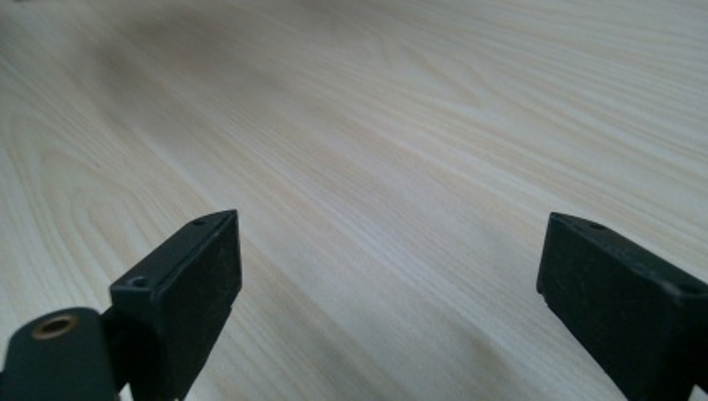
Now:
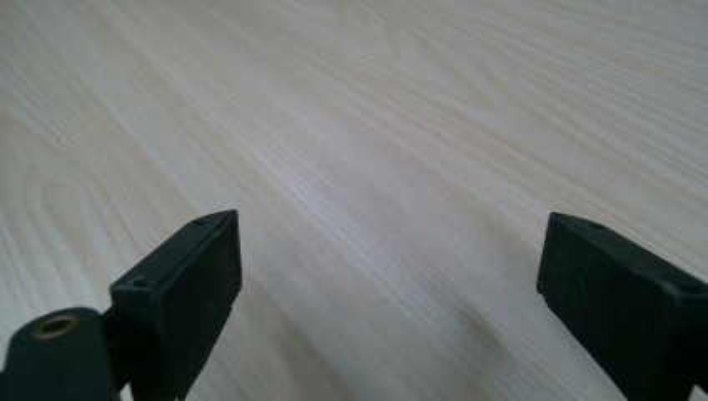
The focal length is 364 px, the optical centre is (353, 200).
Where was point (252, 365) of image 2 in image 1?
[281, 338]
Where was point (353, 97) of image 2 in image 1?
[352, 105]
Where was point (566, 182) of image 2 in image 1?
[551, 162]
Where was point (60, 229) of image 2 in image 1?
[106, 239]
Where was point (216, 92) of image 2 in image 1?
[229, 112]
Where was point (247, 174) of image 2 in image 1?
[263, 179]
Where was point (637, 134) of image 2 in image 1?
[614, 114]
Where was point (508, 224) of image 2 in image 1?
[500, 203]
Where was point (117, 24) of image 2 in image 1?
[138, 62]
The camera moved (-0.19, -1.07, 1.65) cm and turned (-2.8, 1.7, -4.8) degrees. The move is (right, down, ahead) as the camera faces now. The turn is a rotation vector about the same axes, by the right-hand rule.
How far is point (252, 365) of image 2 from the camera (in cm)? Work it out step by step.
Match in image 1: (281, 338)
Lens distortion: small
Without the rotation = (281, 338) rotated by (2.8, -1.7, 4.8) degrees = (261, 312)
Shift in y = 312 - 365 = -53 px
Pixels from centre = 312 - 200 = 112 px
Depth = (focal length × move down - pixels from centre × move ahead) / shift = (364 × (-1.07) - 112 × 1.65) / (-53) = (-389.48 - 184.8) / (-53) = -574.28 / (-53) = 10.8 cm
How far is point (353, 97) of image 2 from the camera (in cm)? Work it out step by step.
Match in image 1: (352, 105)
Lens distortion: small
Without the rotation = (352, 105) rotated by (2.8, -1.7, 4.8) degrees = (350, 86)
Shift in y = 86 - 97 = -11 px
Pixels from centre = 86 - 200 = -114 px
Depth = (focal length × move down - pixels from centre × move ahead) / shift = (364 × (-1.07) - (-114) × 1.65) / (-11) = (-389.48 - (-188.1)) / (-11) = -201.38 / (-11) = 18.3 cm
